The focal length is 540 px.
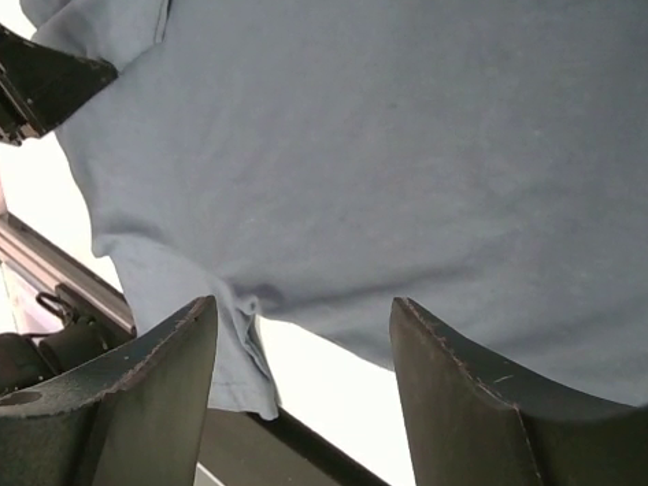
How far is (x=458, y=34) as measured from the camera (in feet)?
0.798

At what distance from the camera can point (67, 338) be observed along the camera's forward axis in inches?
23.06

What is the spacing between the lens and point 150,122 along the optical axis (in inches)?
16.75

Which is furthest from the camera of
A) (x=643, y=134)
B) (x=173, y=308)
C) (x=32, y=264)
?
(x=32, y=264)

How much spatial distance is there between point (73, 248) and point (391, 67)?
0.495 metres

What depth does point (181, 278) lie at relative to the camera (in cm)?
47.9

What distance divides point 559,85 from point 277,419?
0.364 m

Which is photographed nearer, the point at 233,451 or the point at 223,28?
the point at 223,28

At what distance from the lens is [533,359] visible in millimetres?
285

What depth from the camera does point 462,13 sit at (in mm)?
239

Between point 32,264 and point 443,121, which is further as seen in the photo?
point 32,264

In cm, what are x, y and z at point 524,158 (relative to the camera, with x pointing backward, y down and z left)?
(-24.7, -4.0, -9.4)

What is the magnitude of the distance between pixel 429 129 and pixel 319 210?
3.89 inches

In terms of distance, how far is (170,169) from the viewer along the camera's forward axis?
431mm

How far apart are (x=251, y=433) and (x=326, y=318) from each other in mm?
183

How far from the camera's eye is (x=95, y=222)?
529 mm

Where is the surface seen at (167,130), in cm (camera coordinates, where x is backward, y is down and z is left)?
(-41.4, -9.0, 12.7)

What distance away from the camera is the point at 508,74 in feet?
0.775

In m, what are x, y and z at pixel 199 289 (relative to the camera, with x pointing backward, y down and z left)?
(-0.465, 0.044, 0.113)

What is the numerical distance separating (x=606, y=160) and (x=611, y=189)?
13mm

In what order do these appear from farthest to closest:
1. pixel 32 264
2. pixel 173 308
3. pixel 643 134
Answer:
1. pixel 32 264
2. pixel 173 308
3. pixel 643 134

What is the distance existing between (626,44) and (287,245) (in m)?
0.239
